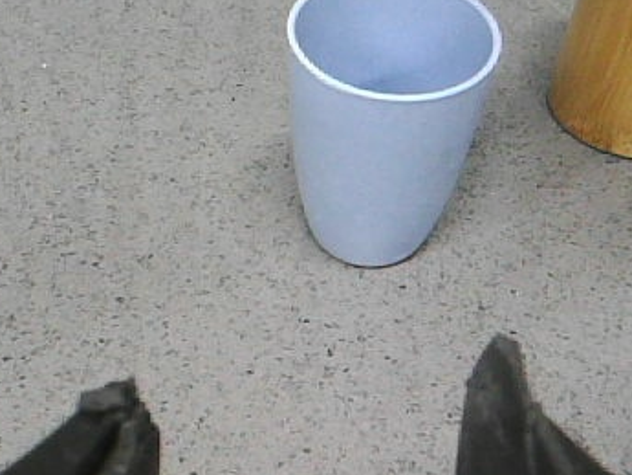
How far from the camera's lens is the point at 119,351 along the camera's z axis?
0.357m

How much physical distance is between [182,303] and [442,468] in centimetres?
12.6

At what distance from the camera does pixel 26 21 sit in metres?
0.500

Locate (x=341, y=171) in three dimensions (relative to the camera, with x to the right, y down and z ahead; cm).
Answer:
(1.0, -2.5, 33.8)

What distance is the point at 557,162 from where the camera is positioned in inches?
17.34

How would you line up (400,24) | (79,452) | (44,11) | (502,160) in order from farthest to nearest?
(44,11)
(502,160)
(400,24)
(79,452)

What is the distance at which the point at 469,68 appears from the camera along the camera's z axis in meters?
0.344

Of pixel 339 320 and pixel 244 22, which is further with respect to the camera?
pixel 244 22

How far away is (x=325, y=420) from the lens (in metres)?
0.340

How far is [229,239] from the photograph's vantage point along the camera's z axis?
15.69 inches

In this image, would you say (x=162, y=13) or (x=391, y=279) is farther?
(x=162, y=13)

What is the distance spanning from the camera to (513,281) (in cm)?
38.9

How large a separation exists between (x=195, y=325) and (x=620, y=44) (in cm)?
22.9

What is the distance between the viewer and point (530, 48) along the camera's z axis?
1.652 ft

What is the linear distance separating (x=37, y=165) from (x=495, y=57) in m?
0.225

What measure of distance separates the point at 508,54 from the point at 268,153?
0.156 meters

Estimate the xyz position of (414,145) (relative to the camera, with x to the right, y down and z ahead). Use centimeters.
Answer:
(3.5, -3.3, 32.1)

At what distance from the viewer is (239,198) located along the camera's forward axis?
1.365ft

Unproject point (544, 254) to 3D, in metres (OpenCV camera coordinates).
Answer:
(0.102, 0.007, 0.400)

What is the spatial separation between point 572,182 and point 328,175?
5.80 inches

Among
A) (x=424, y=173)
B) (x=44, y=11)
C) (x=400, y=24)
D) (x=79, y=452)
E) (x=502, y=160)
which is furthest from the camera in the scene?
(x=44, y=11)

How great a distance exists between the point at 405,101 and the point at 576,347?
0.136 metres

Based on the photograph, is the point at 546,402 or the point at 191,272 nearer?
the point at 546,402
